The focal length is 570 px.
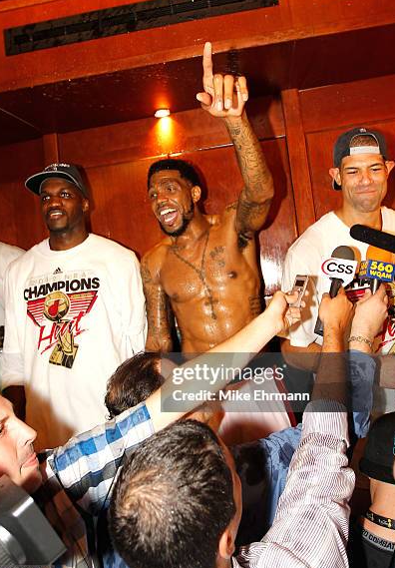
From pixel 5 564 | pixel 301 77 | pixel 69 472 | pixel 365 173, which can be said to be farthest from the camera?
pixel 301 77

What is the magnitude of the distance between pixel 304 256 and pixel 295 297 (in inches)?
44.8

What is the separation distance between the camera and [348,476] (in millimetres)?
1096

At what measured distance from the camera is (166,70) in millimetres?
2876

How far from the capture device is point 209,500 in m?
0.94

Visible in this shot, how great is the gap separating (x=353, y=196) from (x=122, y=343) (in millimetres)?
1273

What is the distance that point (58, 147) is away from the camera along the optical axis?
11.7 ft

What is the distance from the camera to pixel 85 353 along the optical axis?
2.66 m

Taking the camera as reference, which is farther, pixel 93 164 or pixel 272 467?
pixel 93 164

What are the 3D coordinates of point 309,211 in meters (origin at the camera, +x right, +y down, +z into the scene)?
(0.64, -0.42, 3.24)

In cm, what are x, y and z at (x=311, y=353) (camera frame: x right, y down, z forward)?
(47, 29, 232)

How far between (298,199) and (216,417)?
1.58m

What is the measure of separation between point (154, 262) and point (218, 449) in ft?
6.59

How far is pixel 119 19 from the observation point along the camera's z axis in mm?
2969

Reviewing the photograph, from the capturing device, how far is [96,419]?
263 centimetres

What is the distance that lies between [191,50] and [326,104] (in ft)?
3.11

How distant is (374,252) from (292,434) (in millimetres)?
1012

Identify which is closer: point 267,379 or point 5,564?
point 5,564

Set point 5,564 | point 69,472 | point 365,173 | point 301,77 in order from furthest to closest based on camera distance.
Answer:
point 301,77, point 365,173, point 69,472, point 5,564

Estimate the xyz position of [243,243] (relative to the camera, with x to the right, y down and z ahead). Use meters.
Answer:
(0.23, -0.20, 2.81)

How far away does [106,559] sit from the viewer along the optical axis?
4.58 ft

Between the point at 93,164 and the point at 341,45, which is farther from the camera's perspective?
the point at 93,164

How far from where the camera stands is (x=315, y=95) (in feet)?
10.9
